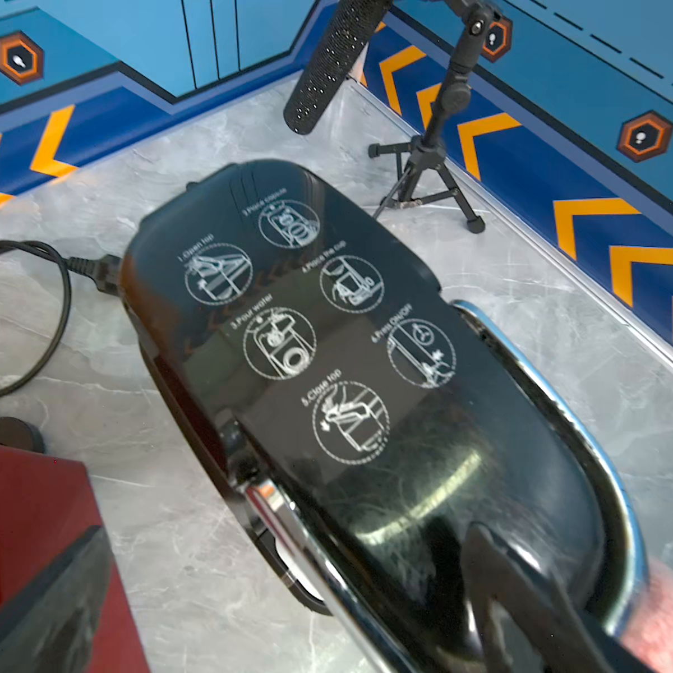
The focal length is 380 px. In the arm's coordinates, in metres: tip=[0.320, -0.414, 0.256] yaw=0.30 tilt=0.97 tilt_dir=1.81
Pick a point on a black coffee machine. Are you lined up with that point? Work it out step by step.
Black coffee machine: at (395, 454)
Spot straight below the gripper: (263, 546)
Gap right in the image ≈ 0.032 m
Gap up in the image ≈ 0.022 m
Image right, in the arm's axes = (cos(yaw), sin(yaw)) = (cos(0.30), sin(0.30)) = (0.955, 0.296)
Image up, in the arm's axes = (-sin(yaw), cos(yaw)) = (-0.296, 0.955)
Move = gap right * image right + gap up * image up = 0.032 * (0.955, 0.296) + 0.022 * (-0.296, 0.955) = (0.024, 0.030) m
Target = tip + move = (0.320, -0.414) + (0.024, 0.030) = (0.344, -0.384) m
Length of the move = sqrt(0.024^2 + 0.030^2) = 0.038 m
Lined up (within 0.02 m)? 0.038 >= 0.02, so no
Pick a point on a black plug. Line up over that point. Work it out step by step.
Black plug: at (100, 270)
Spot straight below the gripper: (263, 546)
Gap right in the image ≈ -0.169 m
Gap up in the image ≈ 0.226 m
Image right, in the arm's axes = (cos(yaw), sin(yaw)) = (cos(0.30), sin(0.30)) = (0.955, 0.296)
Image up, in the arm's axes = (-sin(yaw), cos(yaw)) = (-0.296, 0.955)
Move = gap right * image right + gap up * image up = -0.169 * (0.955, 0.296) + 0.226 * (-0.296, 0.955) = (-0.228, 0.166) m
Target = tip + move = (0.320, -0.414) + (-0.228, 0.166) = (0.092, -0.248) m
Length of the move = sqrt((-0.228)^2 + 0.166^2) = 0.282 m
Already lined up (within 0.02 m)? 0.282 >= 0.02, so no
